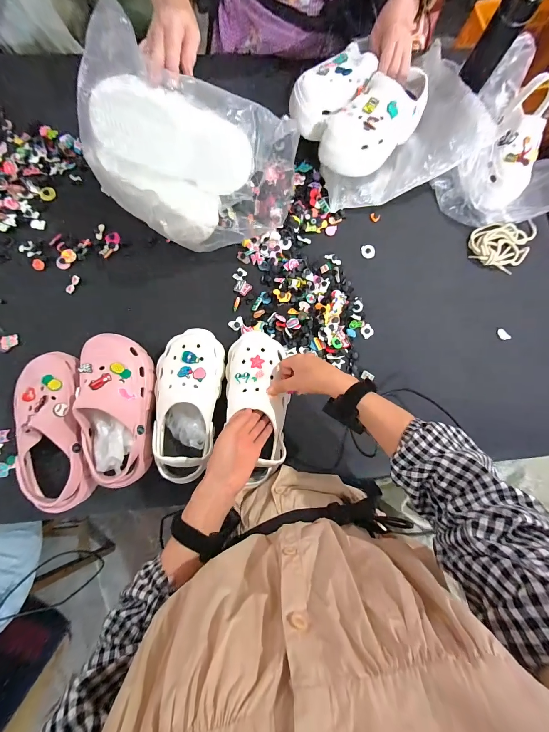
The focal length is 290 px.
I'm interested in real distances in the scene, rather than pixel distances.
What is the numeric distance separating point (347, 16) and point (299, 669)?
1.033m

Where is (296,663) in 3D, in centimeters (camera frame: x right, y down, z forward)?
(1.5, 19.5, 19.0)

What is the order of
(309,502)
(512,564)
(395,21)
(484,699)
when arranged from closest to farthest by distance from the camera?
1. (484,699)
2. (512,564)
3. (309,502)
4. (395,21)

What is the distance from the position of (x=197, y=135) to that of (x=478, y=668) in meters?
0.675

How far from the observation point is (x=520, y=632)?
0.636ft

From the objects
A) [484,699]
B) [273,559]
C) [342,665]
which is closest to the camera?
[484,699]

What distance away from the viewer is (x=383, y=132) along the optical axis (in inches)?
20.53

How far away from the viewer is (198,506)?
14.59 inches

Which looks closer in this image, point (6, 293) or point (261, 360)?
point (261, 360)

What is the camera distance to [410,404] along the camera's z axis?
0.567 meters

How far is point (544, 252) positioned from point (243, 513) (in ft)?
2.719

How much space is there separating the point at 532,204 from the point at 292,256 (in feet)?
1.692

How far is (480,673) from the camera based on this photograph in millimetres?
157

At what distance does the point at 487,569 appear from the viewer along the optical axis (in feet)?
0.745

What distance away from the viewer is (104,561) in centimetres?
108.5

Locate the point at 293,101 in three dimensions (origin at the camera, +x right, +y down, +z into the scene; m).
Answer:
(0.036, -0.497, 0.543)

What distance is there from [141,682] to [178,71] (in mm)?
688

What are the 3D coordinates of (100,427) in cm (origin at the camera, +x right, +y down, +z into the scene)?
(-27.7, 9.9, 46.2)

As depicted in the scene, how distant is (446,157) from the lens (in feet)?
1.922

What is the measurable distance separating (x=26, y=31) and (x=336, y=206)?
0.957 m

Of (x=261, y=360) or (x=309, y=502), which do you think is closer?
(x=309, y=502)

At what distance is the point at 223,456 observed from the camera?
15.82 inches

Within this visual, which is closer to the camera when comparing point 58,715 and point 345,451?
point 58,715
